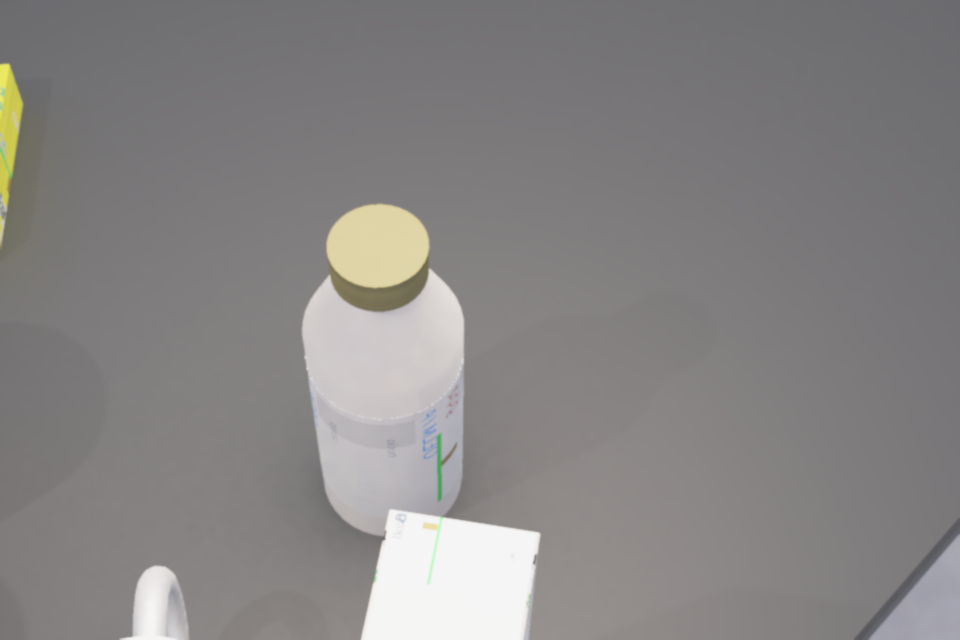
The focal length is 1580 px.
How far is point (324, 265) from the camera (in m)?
0.64
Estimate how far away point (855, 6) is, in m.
0.72
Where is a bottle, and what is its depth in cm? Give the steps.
Position in the image: (385, 372)
Opposite edges: (308, 370), (463, 370)
Apparent size = 463 - 308 = 155 px
Physical size ≈ 4.9 cm
Distance from the camera = focal length * physical size / apparent size = 1580 * 4.9 / 155 = 49.9 cm
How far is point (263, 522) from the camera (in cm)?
57.5
